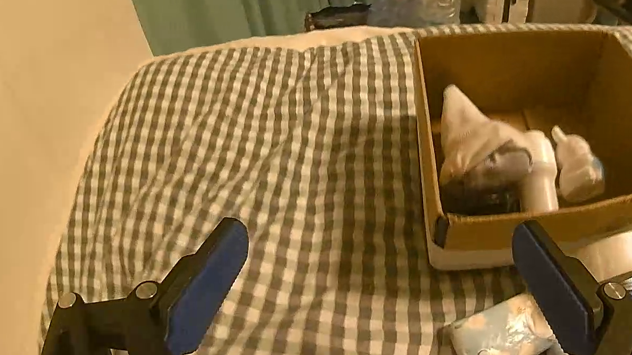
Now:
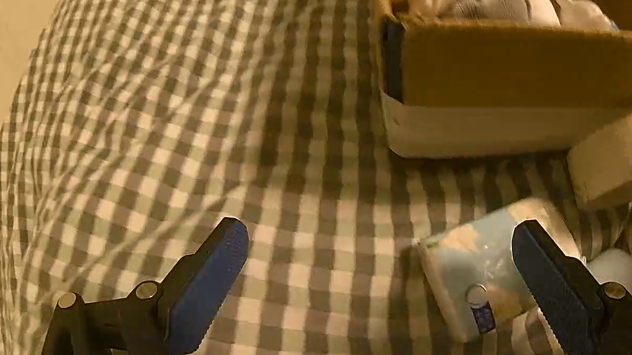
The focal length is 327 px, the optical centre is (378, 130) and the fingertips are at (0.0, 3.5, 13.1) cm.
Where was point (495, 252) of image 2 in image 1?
[497, 329]
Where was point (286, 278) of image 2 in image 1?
[368, 349]
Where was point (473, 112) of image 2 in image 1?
[486, 252]
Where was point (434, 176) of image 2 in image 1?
[458, 280]
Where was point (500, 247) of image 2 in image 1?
[500, 326]
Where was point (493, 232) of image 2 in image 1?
[496, 317]
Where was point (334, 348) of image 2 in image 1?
out of view
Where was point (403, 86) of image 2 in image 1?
[445, 242]
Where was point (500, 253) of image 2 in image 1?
[499, 330]
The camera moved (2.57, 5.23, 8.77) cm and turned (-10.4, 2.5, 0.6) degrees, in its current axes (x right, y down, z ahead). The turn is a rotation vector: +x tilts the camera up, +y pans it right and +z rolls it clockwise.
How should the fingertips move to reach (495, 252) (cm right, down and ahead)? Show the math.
Same point in image 1: (497, 329)
Lens distortion: too large to triangulate
Depth by eye ≈ 13.6 cm
Right of the camera ≈ 5.4 cm
Down from the camera ≈ 5.6 cm
From the fingertips = (right, down, depth) - fingertips = (5.4, 5.6, 13.6) - (0.0, 3.5, 13.1) = (5.4, 2.1, 0.5) cm
Would closing now pinch that exact spot? no
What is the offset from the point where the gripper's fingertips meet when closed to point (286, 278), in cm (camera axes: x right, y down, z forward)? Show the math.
Same point in image 1: (368, 349)
Lens distortion: too large to triangulate
Depth by eye ≈ 13.0 cm
Right of the camera ≈ -4.0 cm
Down from the camera ≈ 6.6 cm
From the fingertips = (right, down, depth) - fingertips = (-4.0, 6.6, 13.0) - (0.0, 3.5, 13.1) = (-4.0, 3.1, -0.1) cm
Would closing now pinch that exact spot? no
